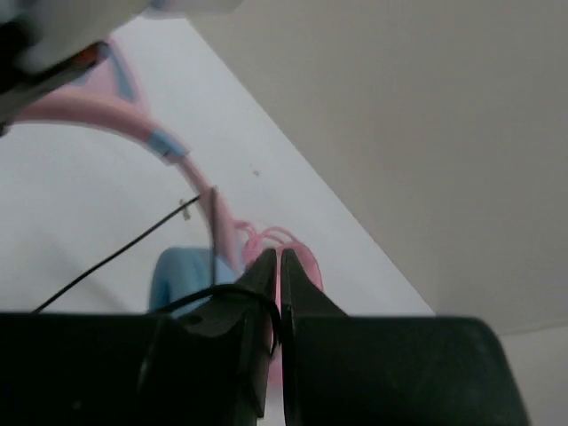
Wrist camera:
Would point column 27, row 153 be farther from the viewpoint than point column 173, row 27? Answer yes or no.
Answer: no
Relative to the camera, is point column 91, row 191 nearer than point column 245, row 34? Answer yes or no.
Answer: yes
Range to point column 356, row 30? Measure in inches. A rough figure will do. Number only.
Answer: 22
Could you estimate how much farther point column 516, row 371 is from the camera than point column 191, row 240? Measure in inches. A rough figure will do. Number only.
Answer: 8
Say how far point column 91, row 191 is from point column 27, row 153. Measure in inches. A rough figure will do. Number only.
Answer: 3
Using depth, how far is point column 245, row 34 from point column 516, row 371? Measure in inches. A rough figure will do. Number only.
Answer: 33
